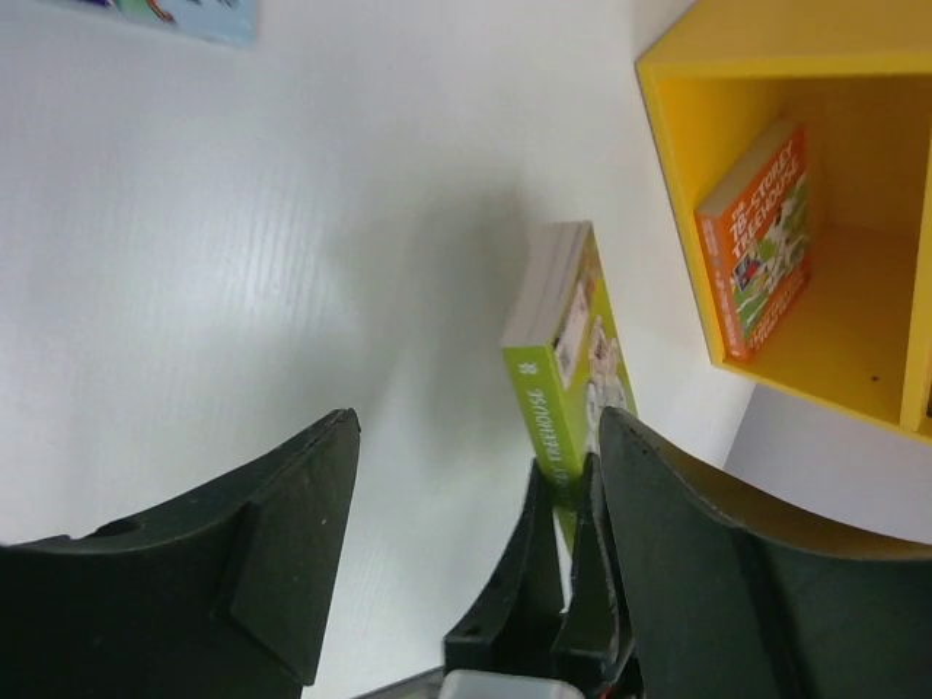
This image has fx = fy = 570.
the orange book at x=752, y=222 lateral side: right
the blue book at x=219, y=21 lateral side: left
the green book at x=561, y=348 lateral side: right
